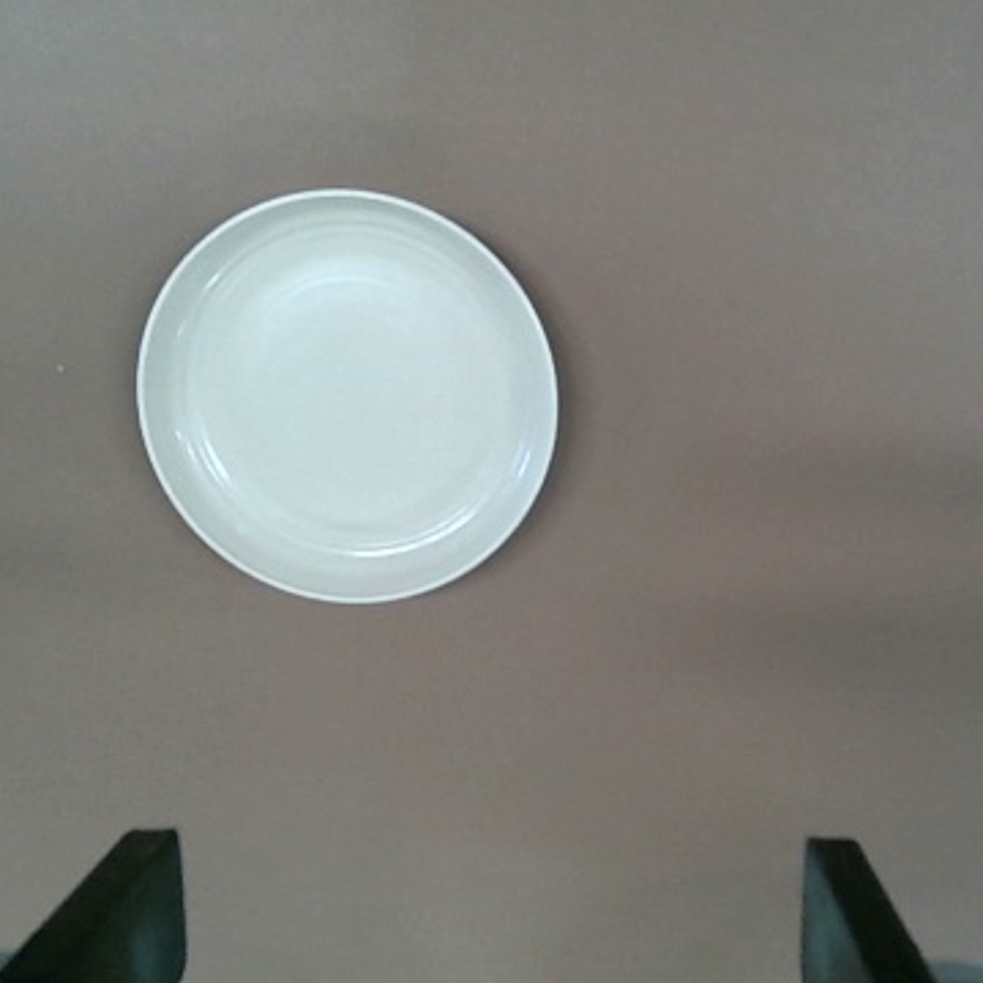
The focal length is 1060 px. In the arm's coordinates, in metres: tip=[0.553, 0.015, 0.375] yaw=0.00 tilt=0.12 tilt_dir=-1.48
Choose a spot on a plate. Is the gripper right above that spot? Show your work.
Plate: pixel (350, 389)
Where the gripper would land: (533, 429)
Error right in the image ~ -0.089 m
Error up in the image ~ 0.019 m
Image right, in the arm's axes = (cos(yaw), sin(yaw)) = (cos(0.00), sin(0.00)) = (1.000, 0.000)
Image up, in the arm's axes = (-sin(yaw), cos(yaw)) = (0.000, 1.000)
Move = error right * image right + error up * image up = -0.089 * (1.000, 0.000) + 0.019 * (0.000, 1.000) = (-0.089, 0.019) m
Goal = tip + move = (0.553, 0.015) + (-0.089, 0.019) = (0.464, 0.034) m
Distance to move = sqrt((-0.089)**2 + 0.019**2) = 0.091 m
Lined up (within 0.02 m)? 0.091 >= 0.02, so no
